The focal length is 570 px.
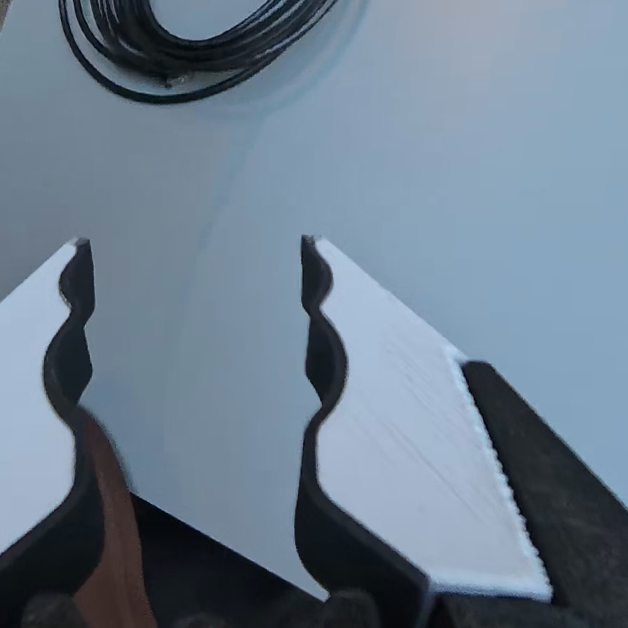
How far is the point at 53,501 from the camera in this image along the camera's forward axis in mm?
66

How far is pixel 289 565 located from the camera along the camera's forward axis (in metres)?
0.336

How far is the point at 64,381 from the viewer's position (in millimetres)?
89

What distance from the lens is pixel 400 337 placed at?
4.15 inches

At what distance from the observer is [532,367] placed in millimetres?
323

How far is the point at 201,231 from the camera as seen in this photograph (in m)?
0.374

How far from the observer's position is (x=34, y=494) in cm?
6.6

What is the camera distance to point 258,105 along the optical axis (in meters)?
0.376
